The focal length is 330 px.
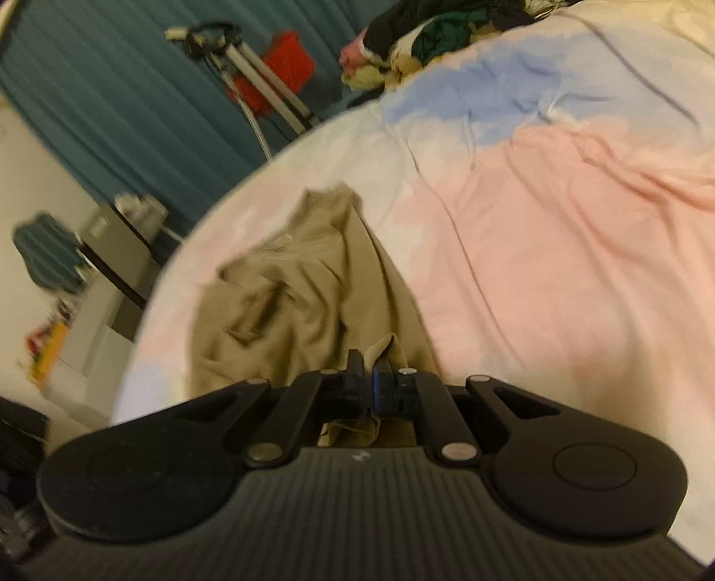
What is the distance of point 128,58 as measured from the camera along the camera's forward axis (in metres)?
1.051

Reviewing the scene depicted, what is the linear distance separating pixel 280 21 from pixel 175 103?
2.110ft

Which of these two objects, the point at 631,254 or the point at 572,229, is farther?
the point at 572,229

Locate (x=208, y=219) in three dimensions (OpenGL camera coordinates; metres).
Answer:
(-0.298, 0.110, -0.593)

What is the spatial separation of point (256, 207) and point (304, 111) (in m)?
0.726

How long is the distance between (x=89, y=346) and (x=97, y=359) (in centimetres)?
5.8

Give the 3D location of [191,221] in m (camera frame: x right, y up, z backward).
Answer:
(-1.005, 0.322, -1.758)

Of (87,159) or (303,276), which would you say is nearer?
(303,276)

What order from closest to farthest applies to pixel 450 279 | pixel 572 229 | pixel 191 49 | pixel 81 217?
pixel 572 229
pixel 450 279
pixel 191 49
pixel 81 217

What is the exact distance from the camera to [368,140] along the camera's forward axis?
41.2cm

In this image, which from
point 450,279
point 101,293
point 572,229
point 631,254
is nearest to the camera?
point 631,254

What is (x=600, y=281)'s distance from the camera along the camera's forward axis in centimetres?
15.2

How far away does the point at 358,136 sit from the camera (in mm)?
437

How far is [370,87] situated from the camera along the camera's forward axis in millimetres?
1085

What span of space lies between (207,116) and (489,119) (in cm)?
151.2

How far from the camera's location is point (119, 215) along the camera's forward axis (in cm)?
119.0

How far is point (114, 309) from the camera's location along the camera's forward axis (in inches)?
42.35

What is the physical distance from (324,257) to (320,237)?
0.034 m

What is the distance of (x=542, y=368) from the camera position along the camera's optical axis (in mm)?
150

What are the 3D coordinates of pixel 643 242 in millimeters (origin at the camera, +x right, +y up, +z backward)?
(163, 20, -141)

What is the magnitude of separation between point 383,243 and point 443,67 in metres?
0.312

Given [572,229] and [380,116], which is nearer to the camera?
[572,229]

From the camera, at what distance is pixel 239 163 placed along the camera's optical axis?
154.9 centimetres
